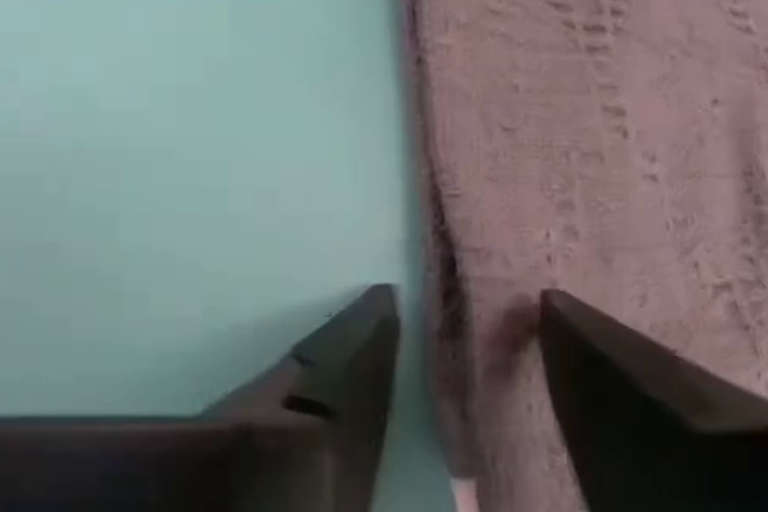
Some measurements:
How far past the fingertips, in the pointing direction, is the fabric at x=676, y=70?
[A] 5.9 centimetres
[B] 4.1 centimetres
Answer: [B] 4.1 centimetres
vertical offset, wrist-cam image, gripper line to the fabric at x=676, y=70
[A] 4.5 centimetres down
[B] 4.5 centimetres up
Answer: [B] 4.5 centimetres up
